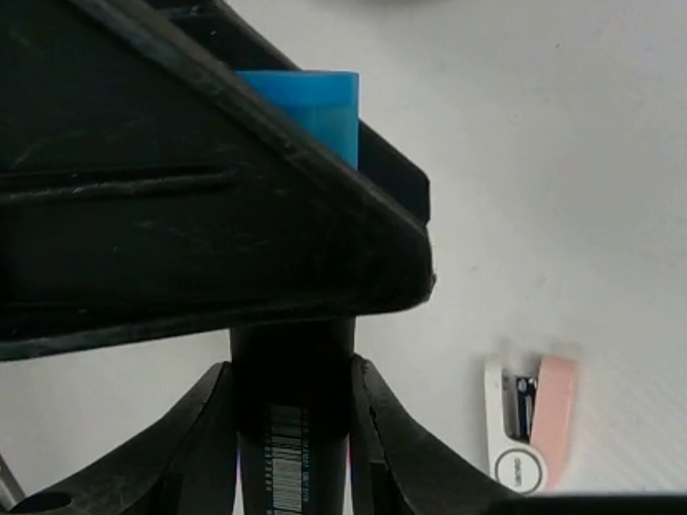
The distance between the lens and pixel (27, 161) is 3.9 inches.
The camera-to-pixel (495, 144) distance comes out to 13.8 inches.
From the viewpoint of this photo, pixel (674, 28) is 12.8 inches away.
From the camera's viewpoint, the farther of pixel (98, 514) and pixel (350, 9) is pixel (350, 9).
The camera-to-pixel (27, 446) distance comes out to 17.8 inches.
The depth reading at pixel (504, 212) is 13.5 inches.
